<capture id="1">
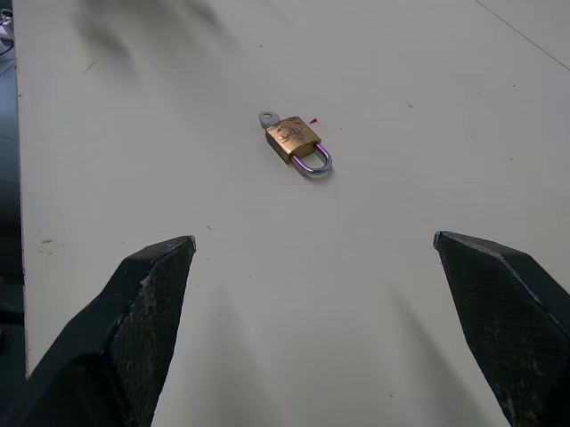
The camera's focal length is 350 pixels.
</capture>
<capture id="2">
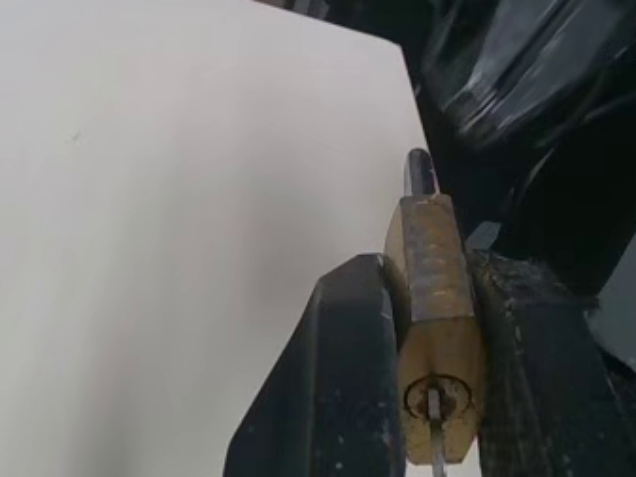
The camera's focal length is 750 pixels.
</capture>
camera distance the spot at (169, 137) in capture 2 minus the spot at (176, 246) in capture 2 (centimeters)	6.9
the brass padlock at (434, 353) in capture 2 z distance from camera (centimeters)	8.3
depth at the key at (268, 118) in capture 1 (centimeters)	21.7
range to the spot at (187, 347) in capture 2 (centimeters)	28.2
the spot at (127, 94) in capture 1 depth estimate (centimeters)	22.1
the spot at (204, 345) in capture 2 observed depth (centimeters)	28.5
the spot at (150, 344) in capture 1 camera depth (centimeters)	7.0
